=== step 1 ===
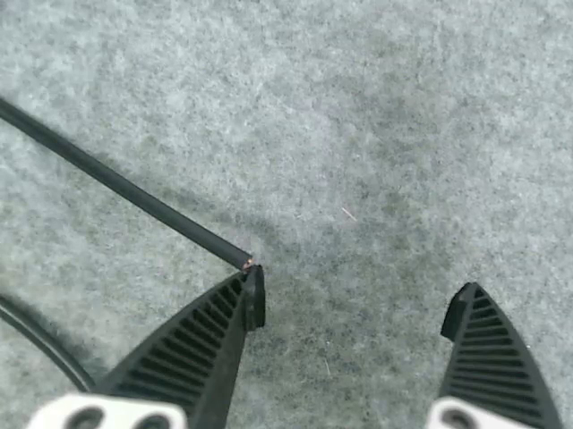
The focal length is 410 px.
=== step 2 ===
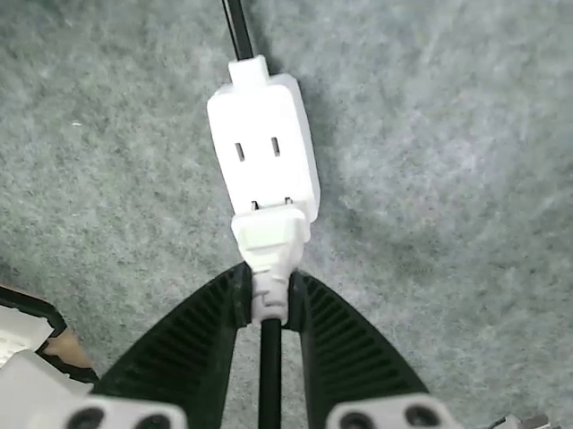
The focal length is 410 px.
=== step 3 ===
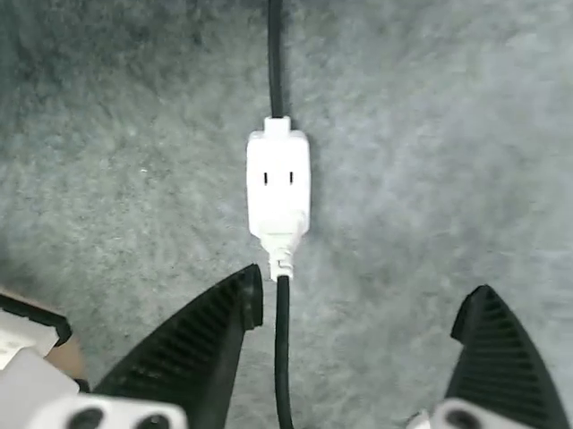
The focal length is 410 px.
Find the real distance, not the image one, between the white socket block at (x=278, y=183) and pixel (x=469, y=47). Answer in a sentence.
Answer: The actual distance between the white socket block at (x=278, y=183) and pixel (x=469, y=47) is close to 12.1 cm.
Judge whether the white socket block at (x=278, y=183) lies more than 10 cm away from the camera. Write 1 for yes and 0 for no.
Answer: 1
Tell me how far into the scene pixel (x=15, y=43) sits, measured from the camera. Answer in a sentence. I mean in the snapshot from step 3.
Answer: The z-distance from the camera to pixel (x=15, y=43) is 18.6 cm.
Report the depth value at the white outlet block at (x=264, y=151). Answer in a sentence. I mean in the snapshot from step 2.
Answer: The z-distance from the camera to the white outlet block at (x=264, y=151) is 14.2 cm.
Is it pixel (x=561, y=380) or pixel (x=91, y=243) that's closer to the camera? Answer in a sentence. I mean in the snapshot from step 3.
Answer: Looking at pixel (x=561, y=380) and pixel (x=91, y=243), what sits nearer the lens is pixel (x=91, y=243).
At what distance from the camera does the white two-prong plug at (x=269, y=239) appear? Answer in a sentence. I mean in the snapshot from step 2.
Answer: From where the picture was taken, the white two-prong plug at (x=269, y=239) is about 13.3 cm away.
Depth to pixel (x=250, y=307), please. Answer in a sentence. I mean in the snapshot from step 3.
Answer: Pixel (x=250, y=307) sits 12.0 cm from the camera.
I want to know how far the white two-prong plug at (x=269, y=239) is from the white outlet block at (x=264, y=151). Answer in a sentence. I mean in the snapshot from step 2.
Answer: The direct distance between the white two-prong plug at (x=269, y=239) and the white outlet block at (x=264, y=151) works out to 3.2 cm.
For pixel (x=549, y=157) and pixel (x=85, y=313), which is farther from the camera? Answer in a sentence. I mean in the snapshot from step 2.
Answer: Between pixel (x=549, y=157) and pixel (x=85, y=313), the greater distance from the camera belongs to pixel (x=85, y=313).
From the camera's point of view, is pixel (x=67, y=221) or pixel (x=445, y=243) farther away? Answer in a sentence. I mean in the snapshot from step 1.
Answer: Between pixel (x=445, y=243) and pixel (x=67, y=221), the more distant from the lens is pixel (x=445, y=243).
